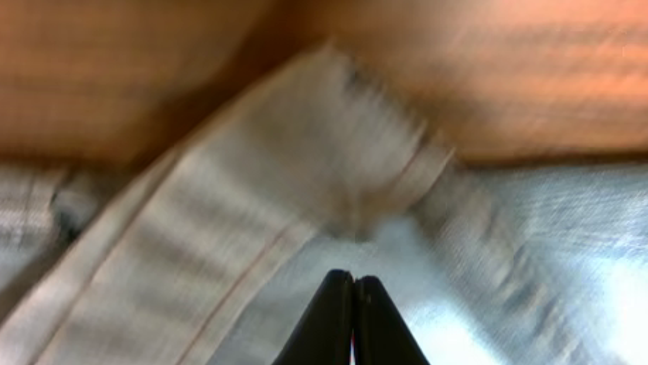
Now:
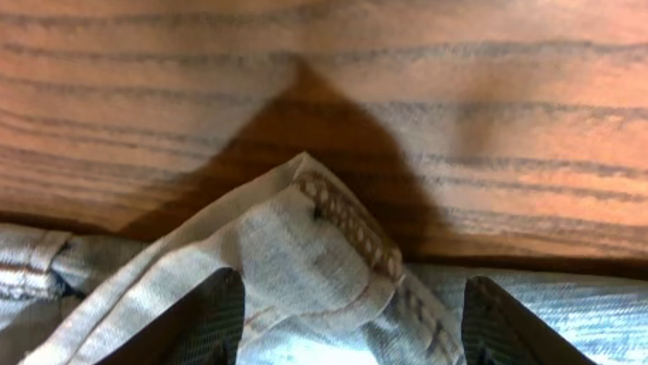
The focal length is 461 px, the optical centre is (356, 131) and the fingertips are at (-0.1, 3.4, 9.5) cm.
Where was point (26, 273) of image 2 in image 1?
[26, 211]
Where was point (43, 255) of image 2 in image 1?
[44, 188]
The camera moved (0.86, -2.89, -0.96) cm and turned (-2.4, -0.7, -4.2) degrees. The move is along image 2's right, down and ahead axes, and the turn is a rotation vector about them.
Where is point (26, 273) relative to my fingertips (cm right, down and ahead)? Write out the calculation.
In image 1: (26, 211)
Lens distortion: small
Corrected for the turn = (26, 211) rotated by (2.4, 0.7, 4.2) degrees = (32, 167)
Shift in y = 167 - 273 = -106 px
Pixels from centre = 167 - 131 = 36 px
Depth = (focal length * move down - pixels from centre * move ahead) / shift = (461 * (-2.89) - 36 * (-0.96)) / (-106) = (-1332.29 - (-34.56)) / (-106) = -1297.73 / (-106) = 12.2 cm
Right of the camera = (x - centre x) * depth / focal length = (26 - 356) * 12.2 / 461 = -8.7 cm
Down from the camera = (y - centre y) * depth / focal length = (273 - 131) * 12.2 / 461 = 3.8 cm
From the fingertips = (right, down, depth) - fingertips = (-8.7, 3.8, 12.2) - (-0.1, 3.4, 9.5) = (-8.6, 0.4, 2.7) cm
Between the fingers? no
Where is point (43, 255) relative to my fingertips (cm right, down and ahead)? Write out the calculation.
In image 1: (44, 188)
Lens distortion: small
Corrected for the turn = (44, 188) rotated by (2.4, 0.7, 4.2) degrees = (51, 146)
Shift in y = 146 - 255 = -109 px
Pixels from centre = 146 - 131 = 15 px
Depth = (focal length * move down - pixels from centre * move ahead) / shift = (461 * (-2.89) - 15 * (-0.96)) / (-109) = (-1332.29 - (-14.4)) / (-109) = -1317.89 / (-109) = 12.1 cm
Right of the camera = (x - centre x) * depth / focal length = (43 - 356) * 12.1 / 461 = -8.2 cm
Down from the camera = (y - centre y) * depth / focal length = (255 - 131) * 12.1 / 461 = 3.3 cm
From the fingertips = (right, down, depth) - fingertips = (-8.2, 3.3, 12.1) - (-0.1, 3.4, 9.5) = (-8.1, -0.1, 2.6) cm
Between the fingers? no
